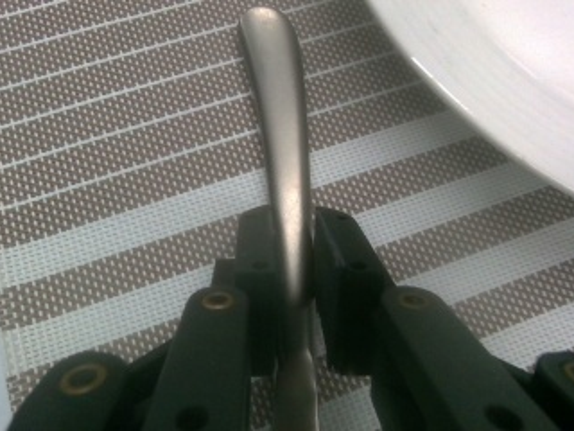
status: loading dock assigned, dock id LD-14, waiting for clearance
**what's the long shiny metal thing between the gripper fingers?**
a piece of cutlery, seen by its handle

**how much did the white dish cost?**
can't tell from the photo

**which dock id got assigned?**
LD-14

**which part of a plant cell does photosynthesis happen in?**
the chloroplast

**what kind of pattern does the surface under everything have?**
it has pale stripes of different widths over a brownish-grey woven texture.

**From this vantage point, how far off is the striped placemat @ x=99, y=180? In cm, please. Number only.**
11.0

